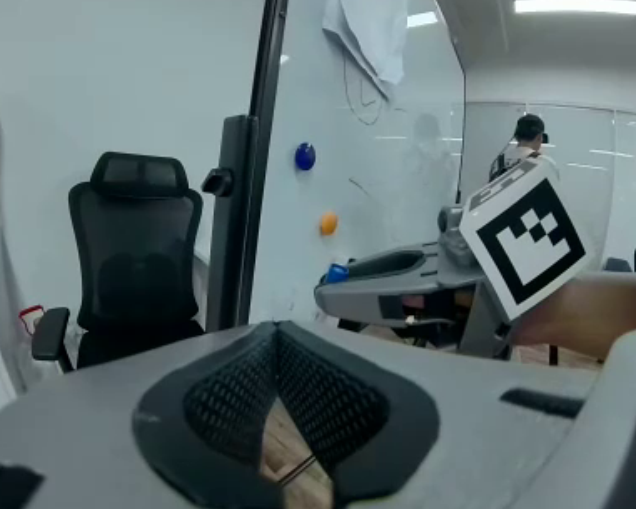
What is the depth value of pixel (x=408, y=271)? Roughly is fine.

approximately 19 cm

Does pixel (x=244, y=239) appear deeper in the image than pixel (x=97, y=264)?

no

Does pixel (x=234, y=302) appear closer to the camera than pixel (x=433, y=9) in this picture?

yes

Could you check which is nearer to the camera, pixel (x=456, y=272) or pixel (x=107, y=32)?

pixel (x=456, y=272)

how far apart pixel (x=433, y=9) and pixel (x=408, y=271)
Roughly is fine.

approximately 84 cm

